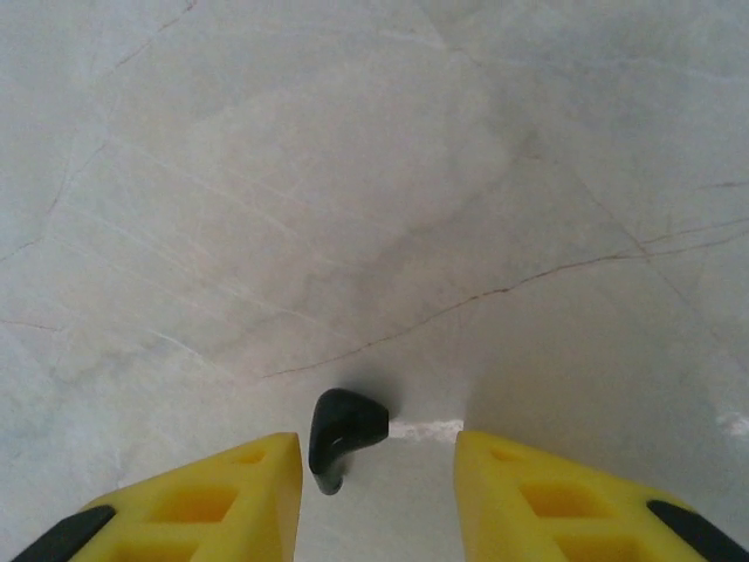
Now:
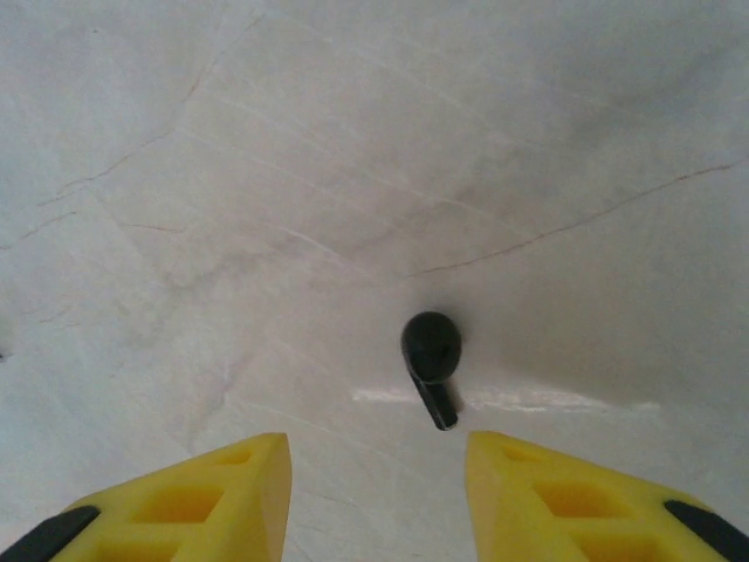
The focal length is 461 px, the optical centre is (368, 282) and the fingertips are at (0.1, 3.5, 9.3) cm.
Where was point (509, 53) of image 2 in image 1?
[317, 186]
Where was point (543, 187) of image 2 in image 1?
[364, 302]
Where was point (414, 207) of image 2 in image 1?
[259, 315]
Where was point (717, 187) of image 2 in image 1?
[503, 307]
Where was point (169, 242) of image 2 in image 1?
[50, 340]
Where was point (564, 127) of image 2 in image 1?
[372, 250]
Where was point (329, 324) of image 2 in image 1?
[202, 419]
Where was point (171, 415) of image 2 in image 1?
[71, 501]
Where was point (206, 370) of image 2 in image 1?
[99, 460]
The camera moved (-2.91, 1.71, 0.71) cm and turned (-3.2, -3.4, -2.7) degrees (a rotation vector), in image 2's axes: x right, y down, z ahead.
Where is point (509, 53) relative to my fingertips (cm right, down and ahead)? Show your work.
In image 1: (317, 186)
Lens distortion: small
Without the rotation = (317, 186) rotated by (3.2, 3.4, 2.7) degrees = (349, 158)
Disparity in x = 349 - 509 = -160 px
Pixels from centre = 349 - 368 = -19 px
Depth = (focal length · move right - pixels from centre · move ahead) / disparity = (461 · (-2.91) - (-19) · 0.71) / (-160) = (-1341.51 - (-13.49)) / (-160) = -1328.02 / (-160) = 8.3 cm
Right of the camera = (x - centre x) · depth / focal length = (509 - 368) · 8.3 / 461 = 2.5 cm
Down from the camera = (y - centre y) · depth / focal length = (53 - 282) · 8.3 / 461 = -4.1 cm
Offset = (right, down, depth) - fingertips = (2.5, -4.1, 8.3) - (0.1, 3.5, 9.3) = (2.4, -7.6, -1.0) cm
If I closed now, would that point be between the fingertips? no
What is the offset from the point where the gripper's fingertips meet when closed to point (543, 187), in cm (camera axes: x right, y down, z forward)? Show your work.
In image 1: (364, 302)
Lens distortion: small
Without the rotation = (364, 302) rotated by (3.2, 3.4, 2.7) degrees = (391, 277)
Disparity in x = 391 - 543 = -152 px
Pixels from centre = 391 - 368 = 23 px
Depth = (focal length · move right - pixels from centre · move ahead) / disparity = (461 · (-2.91) - 23 · 0.71) / (-152) = (-1341.51 - 16.33) / (-152) = -1357.84 / (-152) = 8.9 cm
Right of the camera = (x - centre x) · depth / focal length = (543 - 368) · 8.9 / 461 = 3.4 cm
Down from the camera = (y - centre y) · depth / focal length = (187 - 282) · 8.9 / 461 = -1.8 cm
Offset = (right, down, depth) - fingertips = (3.4, -1.8, 8.9) - (0.1, 3.5, 9.3) = (3.3, -5.3, -0.4) cm
If I closed now, would that point be between the fingertips? no
